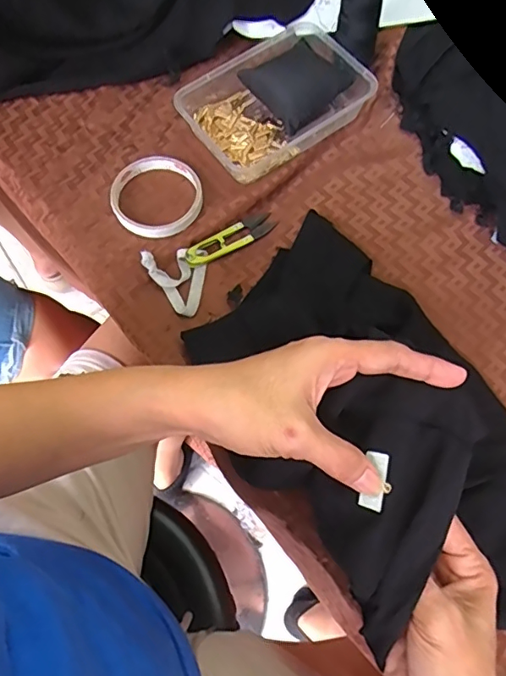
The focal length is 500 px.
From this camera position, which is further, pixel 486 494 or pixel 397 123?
pixel 397 123

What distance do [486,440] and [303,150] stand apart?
1.045 ft

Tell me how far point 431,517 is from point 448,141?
35.1cm

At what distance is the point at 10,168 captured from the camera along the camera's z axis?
48.8 centimetres

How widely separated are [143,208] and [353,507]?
13.01 inches

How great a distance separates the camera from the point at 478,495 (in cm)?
38.8

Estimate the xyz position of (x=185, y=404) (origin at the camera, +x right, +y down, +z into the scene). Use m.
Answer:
(-0.036, 0.036, 0.268)

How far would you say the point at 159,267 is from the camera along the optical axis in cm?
44.7

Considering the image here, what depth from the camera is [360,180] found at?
1.668 feet

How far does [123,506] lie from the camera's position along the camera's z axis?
52.0 centimetres

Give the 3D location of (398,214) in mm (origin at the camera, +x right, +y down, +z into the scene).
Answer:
(144, -121, 493)

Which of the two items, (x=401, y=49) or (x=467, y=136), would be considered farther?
(x=401, y=49)

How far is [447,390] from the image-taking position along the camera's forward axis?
0.298m

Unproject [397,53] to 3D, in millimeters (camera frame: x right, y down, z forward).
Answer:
(153, -301, 531)

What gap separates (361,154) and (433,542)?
15.40 inches

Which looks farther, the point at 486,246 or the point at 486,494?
the point at 486,246

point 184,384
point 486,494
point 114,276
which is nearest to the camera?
point 184,384

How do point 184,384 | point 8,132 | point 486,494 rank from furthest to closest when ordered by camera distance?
point 8,132
point 486,494
point 184,384

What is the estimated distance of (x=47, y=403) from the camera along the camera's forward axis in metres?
0.284

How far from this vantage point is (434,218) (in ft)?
1.605

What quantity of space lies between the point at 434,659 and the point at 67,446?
230 millimetres

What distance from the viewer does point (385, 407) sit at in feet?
0.969

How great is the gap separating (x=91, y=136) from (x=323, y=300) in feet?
0.954
